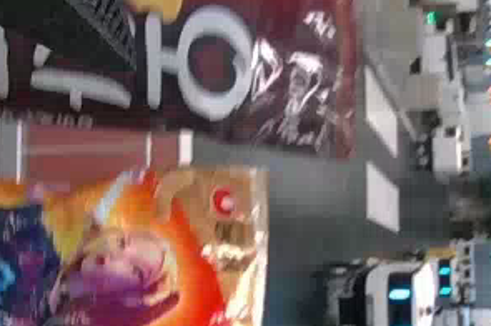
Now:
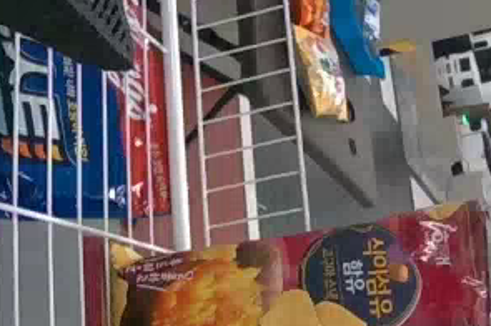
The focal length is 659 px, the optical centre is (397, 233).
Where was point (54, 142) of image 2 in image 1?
out of view
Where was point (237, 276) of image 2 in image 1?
out of view
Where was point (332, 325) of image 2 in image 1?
out of view
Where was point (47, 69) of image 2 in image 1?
out of view
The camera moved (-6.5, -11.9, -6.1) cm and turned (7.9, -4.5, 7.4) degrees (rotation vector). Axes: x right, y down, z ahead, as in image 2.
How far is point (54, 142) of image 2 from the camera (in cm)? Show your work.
In image 1: out of view, so can't triangulate
Depth by eye ≈ 42.6 cm
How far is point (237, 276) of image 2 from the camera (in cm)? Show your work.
In image 1: out of view, so can't triangulate
Depth by eye ≈ 38.1 cm
